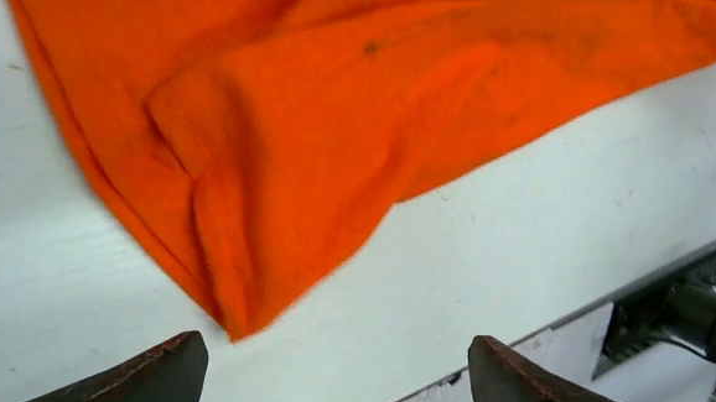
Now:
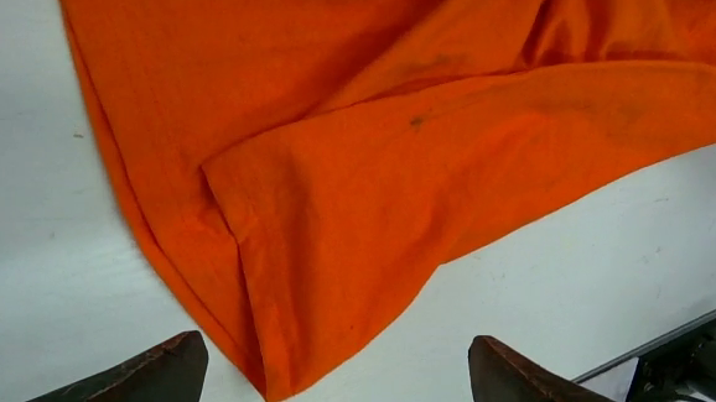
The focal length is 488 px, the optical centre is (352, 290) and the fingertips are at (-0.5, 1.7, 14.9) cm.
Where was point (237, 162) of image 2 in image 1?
[184, 94]
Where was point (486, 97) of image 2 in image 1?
[442, 23]
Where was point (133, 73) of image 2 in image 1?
out of view
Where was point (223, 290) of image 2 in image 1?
[181, 228]
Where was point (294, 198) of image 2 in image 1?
[242, 131]
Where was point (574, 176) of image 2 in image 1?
[534, 112]
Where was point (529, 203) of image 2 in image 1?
[489, 140]
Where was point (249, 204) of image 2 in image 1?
[199, 139]
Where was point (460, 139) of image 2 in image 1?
[416, 69]
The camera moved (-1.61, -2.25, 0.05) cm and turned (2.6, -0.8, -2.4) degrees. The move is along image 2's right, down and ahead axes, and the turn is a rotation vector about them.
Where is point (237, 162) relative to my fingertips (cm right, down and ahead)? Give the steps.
Match in image 1: (184, 94)
Lens distortion: small
Corrected for the turn = (184, 94) rotated by (-2.6, 0.8, 2.4) degrees = (202, 114)
Parallax in y = 114 - 162 = -48 px
Pixels from centre = 114 - 290 = -176 px
Depth = (focal length * move down - pixels from centre * move ahead) / parallax = (488 * (-2.25) - (-176) * 0.05) / (-48) = (-1098 - (-8.8)) / (-48) = -1089.2 / (-48) = 22.7 cm
Right of the camera = (x - centre x) * depth / focal length = (237 - 352) * 22.7 / 488 = -5.3 cm
Down from the camera = (y - centre y) * depth / focal length = (162 - 290) * 22.7 / 488 = -6.0 cm
From the fingertips = (right, down, depth) - fingertips = (-5.3, -6.0, 22.7) - (-0.5, 1.7, 14.9) = (-4.8, -7.7, 7.8) cm
Between the fingers? no
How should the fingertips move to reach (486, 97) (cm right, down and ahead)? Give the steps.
Match in image 1: (442, 23)
Lens distortion: small
Corrected for the turn = (442, 23) rotated by (-2.6, 0.8, 2.4) degrees = (457, 54)
Parallax in y = 54 - 97 = -43 px
Pixels from centre = 54 - 290 = -236 px
Depth = (focal length * move down - pixels from centre * move ahead) / parallax = (488 * (-2.25) - (-236) * 0.05) / (-43) = (-1098 - (-11.8)) / (-43) = -1086.2 / (-43) = 25.3 cm
Right of the camera = (x - centre x) * depth / focal length = (486 - 352) * 25.3 / 488 = 6.9 cm
Down from the camera = (y - centre y) * depth / focal length = (97 - 290) * 25.3 / 488 = -10.0 cm
From the fingertips = (right, down, depth) - fingertips = (6.9, -10.0, 25.3) - (-0.5, 1.7, 14.9) = (7.4, -11.7, 10.4) cm
Between the fingers? no
